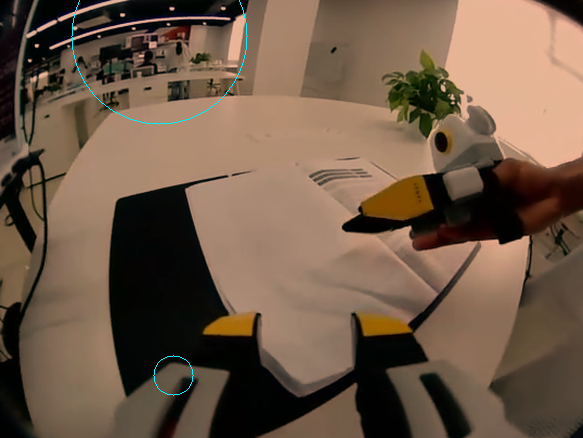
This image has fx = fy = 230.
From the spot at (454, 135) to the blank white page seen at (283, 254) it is 0.21 m.
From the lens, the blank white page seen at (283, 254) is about 0.23 m away.
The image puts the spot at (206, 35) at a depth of 4.92 m.
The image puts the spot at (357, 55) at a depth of 2.43 m.
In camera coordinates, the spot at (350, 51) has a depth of 2.47 m.
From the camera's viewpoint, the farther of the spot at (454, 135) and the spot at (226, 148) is the spot at (226, 148).
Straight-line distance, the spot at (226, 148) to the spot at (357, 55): 3.04 m.
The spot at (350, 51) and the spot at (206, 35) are 5.30 m apart.
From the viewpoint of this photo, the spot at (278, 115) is 0.70 m away.
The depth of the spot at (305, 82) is 3.31 m.
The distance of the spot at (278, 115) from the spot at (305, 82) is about 3.25 m.
